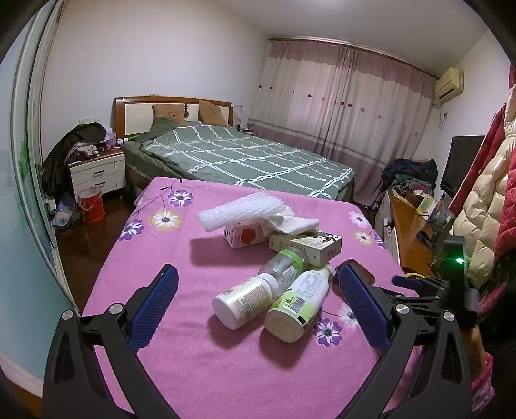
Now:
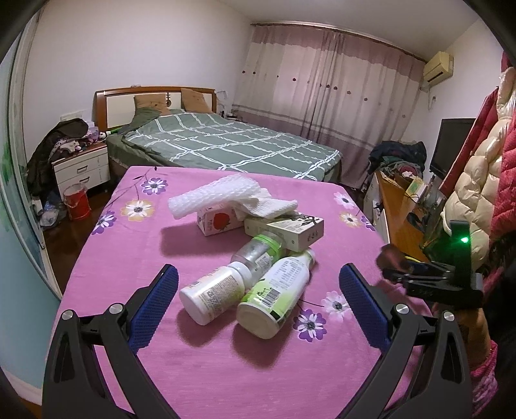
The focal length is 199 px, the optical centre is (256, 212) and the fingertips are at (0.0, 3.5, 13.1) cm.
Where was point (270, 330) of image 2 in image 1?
[295, 334]
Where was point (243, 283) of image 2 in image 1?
[271, 293]
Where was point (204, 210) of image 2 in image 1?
[233, 225]
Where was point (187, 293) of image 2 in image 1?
[223, 299]
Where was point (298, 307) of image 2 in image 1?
[317, 316]
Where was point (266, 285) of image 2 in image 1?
[293, 294]
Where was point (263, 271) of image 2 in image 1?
[289, 283]
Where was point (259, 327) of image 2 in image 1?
[285, 332]
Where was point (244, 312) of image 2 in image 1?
[274, 317]
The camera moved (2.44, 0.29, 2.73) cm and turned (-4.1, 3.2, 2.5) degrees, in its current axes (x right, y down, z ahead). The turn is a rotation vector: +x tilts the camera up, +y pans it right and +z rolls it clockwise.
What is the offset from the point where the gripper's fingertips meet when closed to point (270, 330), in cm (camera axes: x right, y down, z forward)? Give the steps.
Match in image 1: (295, 334)
Lens distortion: too large to triangulate
Estimated depth ~ 16.9 cm
Right of the camera ~ 1.4 cm
Down from the camera ~ 11.5 cm
From the fingertips = (right, down, depth) - fingertips = (1.4, 11.5, 16.9) - (0.0, 3.5, 13.1) = (1.4, 8.0, 3.8) cm
Would closing now pinch that exact spot? no
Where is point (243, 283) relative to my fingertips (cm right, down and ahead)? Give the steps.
Match in image 1: (271, 293)
Lens distortion: too large to triangulate
Estimated depth ~ 21.4 cm
Right of the camera ~ -1.5 cm
Down from the camera ~ 8.1 cm
From the fingertips = (right, down, depth) - fingertips = (-1.5, 8.1, 21.4) - (0.0, 3.5, 13.1) = (-1.5, 4.6, 8.3) cm
Would closing now pinch that exact spot? no
